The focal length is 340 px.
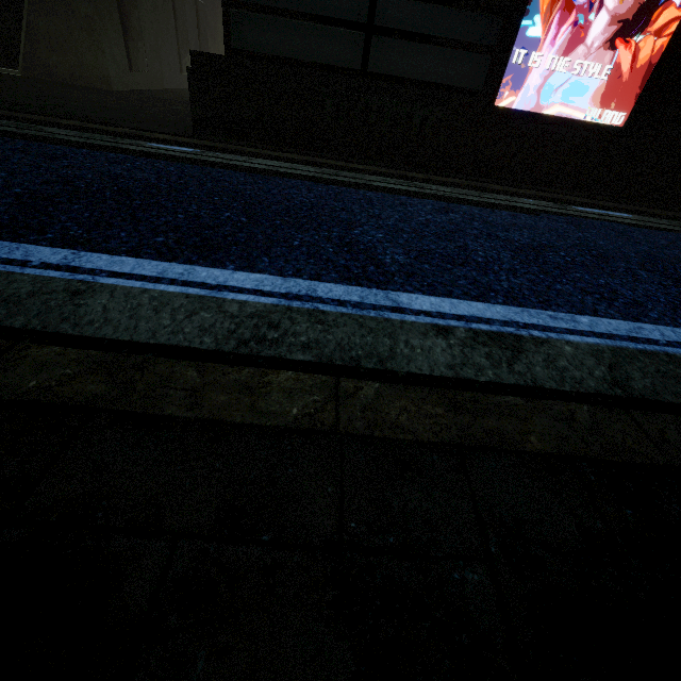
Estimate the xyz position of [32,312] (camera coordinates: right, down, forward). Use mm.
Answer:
(-1378, -126, 1523)

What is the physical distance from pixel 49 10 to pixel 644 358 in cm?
1255

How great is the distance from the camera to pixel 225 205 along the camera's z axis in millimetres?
2932

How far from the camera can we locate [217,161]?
4.20 metres

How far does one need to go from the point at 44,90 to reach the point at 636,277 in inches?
404

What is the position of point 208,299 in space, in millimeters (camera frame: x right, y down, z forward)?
(-682, -211, 1754)

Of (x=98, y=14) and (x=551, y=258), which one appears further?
(x=98, y=14)

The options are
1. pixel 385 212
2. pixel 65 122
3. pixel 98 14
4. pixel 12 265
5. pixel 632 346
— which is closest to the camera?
pixel 12 265

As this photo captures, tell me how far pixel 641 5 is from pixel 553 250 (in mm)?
4015

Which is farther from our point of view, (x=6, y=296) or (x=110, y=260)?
(x=110, y=260)

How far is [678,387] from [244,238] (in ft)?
8.78

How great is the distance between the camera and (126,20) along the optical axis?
8.61 meters

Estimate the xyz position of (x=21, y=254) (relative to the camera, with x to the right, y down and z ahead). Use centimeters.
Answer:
(-174, -47, 186)

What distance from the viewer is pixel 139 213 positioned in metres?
2.55

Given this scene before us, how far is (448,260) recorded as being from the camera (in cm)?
262

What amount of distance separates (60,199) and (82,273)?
1.28 m

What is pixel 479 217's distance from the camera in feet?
12.2

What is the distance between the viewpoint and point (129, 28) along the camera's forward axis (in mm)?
8766

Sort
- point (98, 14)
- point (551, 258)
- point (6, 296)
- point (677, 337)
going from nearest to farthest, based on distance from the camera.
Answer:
1. point (6, 296)
2. point (677, 337)
3. point (551, 258)
4. point (98, 14)

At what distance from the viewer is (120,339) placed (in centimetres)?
147

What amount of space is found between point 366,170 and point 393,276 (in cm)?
340

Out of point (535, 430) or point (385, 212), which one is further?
point (385, 212)

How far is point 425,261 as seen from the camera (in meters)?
2.54
